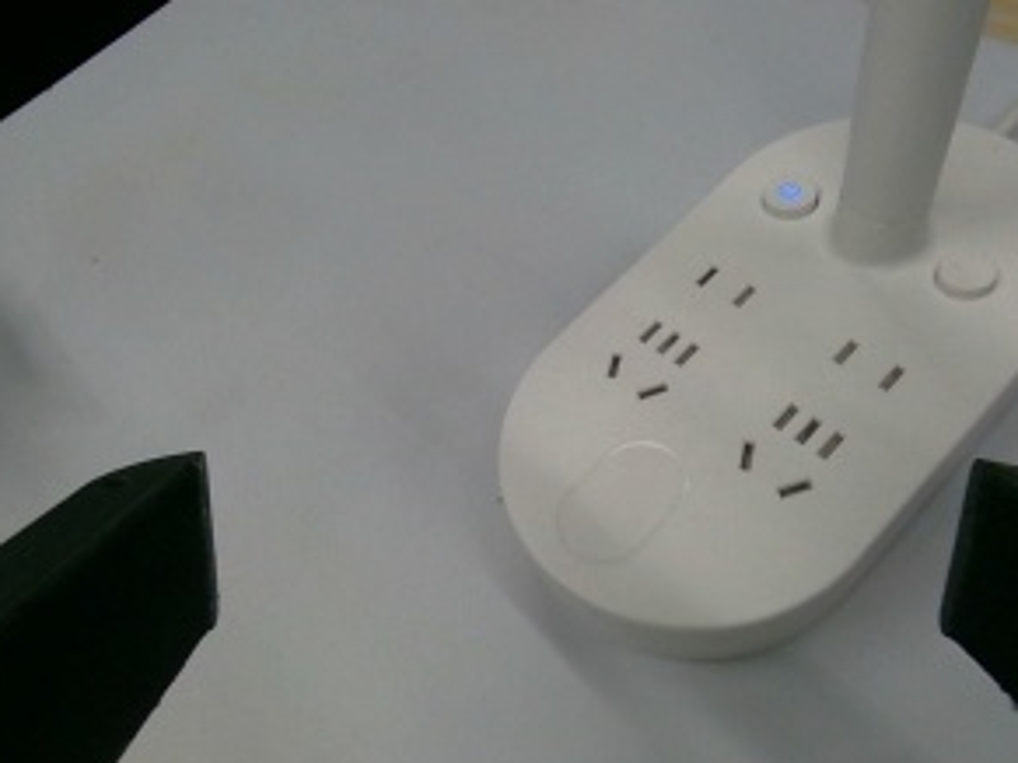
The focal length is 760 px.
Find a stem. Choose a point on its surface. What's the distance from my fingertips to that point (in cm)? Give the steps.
Where the fingertips would meet: pixel (559, 464), depth: about 11.2 cm
Stem: pixel (907, 120), depth: about 16.5 cm
Ahead = object depth - fingertip depth = 16.5 - 11.2 = 5.3 cm
Right of the fingertips: about 8.1 cm
Down from the fingertips: about -7.2 cm
Distance = sqrt(ahead^2 + right^2 + down^2) = sqrt(5.3^2 + 8.1^2 + (-7.2)^2) = 12.1 cm
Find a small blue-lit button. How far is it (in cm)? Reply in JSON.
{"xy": [788, 194], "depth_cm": 21.8}
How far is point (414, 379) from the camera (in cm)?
26.2
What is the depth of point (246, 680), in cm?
22.4
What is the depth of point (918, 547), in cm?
19.2
